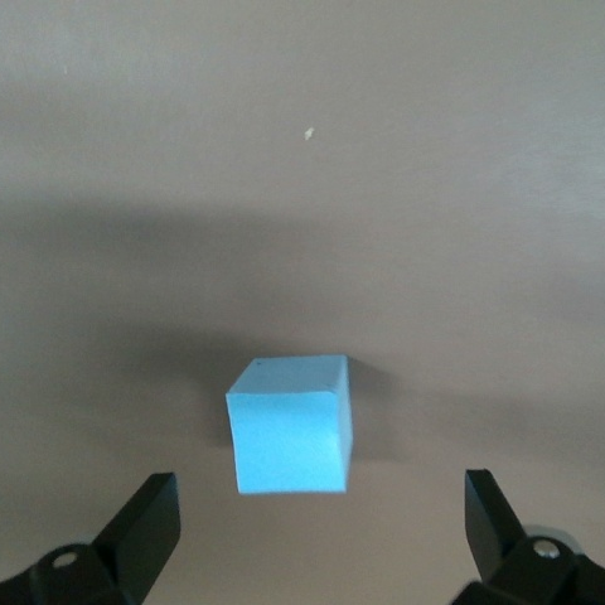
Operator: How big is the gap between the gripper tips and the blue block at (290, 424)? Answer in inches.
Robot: Around 3.2in
